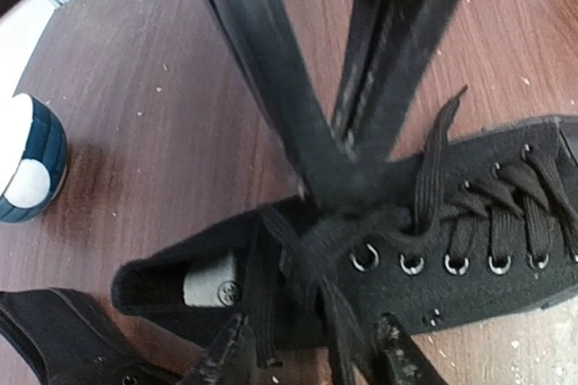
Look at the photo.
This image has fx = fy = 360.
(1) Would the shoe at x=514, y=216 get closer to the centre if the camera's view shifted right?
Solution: yes
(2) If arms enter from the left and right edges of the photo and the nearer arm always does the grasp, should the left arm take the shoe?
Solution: no
